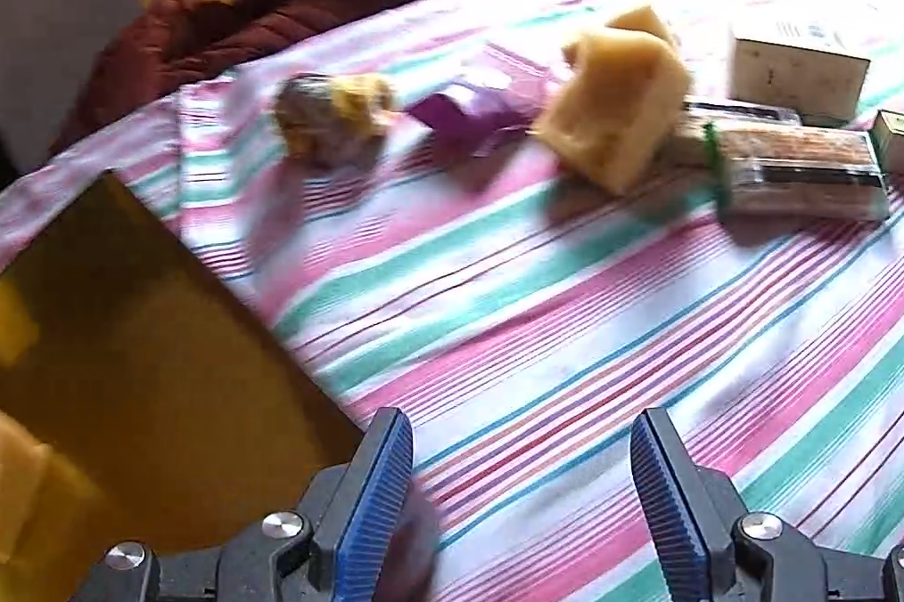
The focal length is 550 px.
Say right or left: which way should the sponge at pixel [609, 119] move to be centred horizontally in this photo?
Left.
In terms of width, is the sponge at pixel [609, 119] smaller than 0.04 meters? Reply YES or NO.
NO.
